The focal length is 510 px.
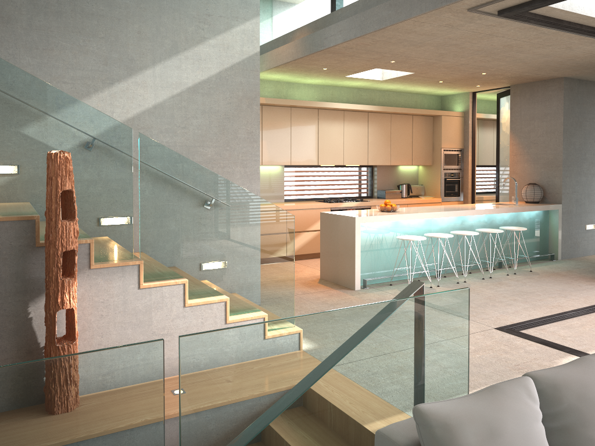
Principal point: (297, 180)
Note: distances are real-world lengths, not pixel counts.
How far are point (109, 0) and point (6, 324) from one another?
3023mm

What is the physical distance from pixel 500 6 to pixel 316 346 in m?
3.86

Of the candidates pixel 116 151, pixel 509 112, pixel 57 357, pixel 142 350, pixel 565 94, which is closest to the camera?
pixel 57 357

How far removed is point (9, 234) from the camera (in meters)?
3.18

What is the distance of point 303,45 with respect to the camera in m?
6.70

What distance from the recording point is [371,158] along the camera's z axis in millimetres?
9202

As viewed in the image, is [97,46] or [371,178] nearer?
[97,46]

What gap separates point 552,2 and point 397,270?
3.77 meters

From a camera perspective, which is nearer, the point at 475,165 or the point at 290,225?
the point at 290,225

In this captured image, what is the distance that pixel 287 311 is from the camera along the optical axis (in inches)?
169

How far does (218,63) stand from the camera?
5326 mm

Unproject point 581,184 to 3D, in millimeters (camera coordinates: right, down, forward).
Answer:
(4728, 74, 8553)

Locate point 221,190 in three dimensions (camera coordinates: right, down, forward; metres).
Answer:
(-0.59, 0.08, 3.96)

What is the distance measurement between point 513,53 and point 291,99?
3.66m

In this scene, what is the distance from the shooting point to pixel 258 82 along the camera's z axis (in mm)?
5556

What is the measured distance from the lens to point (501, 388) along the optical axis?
1.51 meters

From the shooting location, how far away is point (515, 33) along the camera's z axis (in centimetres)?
553

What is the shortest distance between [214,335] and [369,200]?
7793 millimetres

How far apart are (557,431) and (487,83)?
8093 millimetres

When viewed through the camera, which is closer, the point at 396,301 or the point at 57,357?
the point at 57,357

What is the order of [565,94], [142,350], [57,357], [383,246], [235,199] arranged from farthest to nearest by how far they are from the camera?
[565,94], [383,246], [235,199], [142,350], [57,357]

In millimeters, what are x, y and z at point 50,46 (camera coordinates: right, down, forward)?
(-2186, -1183, 4540)

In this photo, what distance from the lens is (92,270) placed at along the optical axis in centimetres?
343
